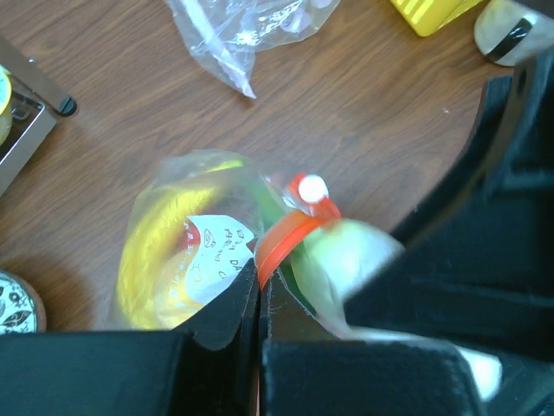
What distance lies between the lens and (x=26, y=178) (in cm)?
34.3

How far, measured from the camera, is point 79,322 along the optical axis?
1.071ft

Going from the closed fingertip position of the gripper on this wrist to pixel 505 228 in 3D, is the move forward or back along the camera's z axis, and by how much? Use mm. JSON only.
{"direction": "back", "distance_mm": 36}

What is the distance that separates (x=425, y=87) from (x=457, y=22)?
0.103m

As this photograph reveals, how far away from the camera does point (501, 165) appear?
10.4 centimetres

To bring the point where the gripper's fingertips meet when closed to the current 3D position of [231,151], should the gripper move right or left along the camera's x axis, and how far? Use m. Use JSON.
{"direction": "left", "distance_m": 0.047}

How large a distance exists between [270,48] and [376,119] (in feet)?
0.468

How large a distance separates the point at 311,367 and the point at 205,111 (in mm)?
372

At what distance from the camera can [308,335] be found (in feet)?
0.239

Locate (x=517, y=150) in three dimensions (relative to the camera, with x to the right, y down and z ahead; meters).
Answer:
(0.071, -0.018, 0.100)

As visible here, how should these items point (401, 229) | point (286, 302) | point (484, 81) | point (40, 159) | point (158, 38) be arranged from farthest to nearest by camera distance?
point (484, 81), point (158, 38), point (40, 159), point (401, 229), point (286, 302)

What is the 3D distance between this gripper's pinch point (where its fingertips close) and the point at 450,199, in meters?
0.104

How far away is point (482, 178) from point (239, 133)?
292 mm

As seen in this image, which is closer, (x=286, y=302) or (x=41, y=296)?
(x=286, y=302)

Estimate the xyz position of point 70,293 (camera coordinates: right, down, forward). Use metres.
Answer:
(-0.209, 0.081, 0.330)

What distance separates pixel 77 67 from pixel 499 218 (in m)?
0.423

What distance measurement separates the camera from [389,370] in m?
0.032

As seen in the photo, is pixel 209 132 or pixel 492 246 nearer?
pixel 492 246

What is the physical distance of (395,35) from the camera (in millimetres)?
408

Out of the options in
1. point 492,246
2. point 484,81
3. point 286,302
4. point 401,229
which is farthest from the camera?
point 484,81

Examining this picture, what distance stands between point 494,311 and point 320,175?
0.263 m

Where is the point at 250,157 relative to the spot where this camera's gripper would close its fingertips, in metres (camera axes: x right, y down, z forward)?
(-0.027, -0.083, 0.220)

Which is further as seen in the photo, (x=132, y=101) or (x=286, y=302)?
(x=132, y=101)

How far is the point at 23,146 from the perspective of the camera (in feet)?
1.027

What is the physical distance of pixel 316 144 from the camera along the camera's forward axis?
1.237 feet

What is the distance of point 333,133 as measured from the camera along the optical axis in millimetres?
381

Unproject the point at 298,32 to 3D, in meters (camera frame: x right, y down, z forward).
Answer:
(0.017, -0.195, 0.367)
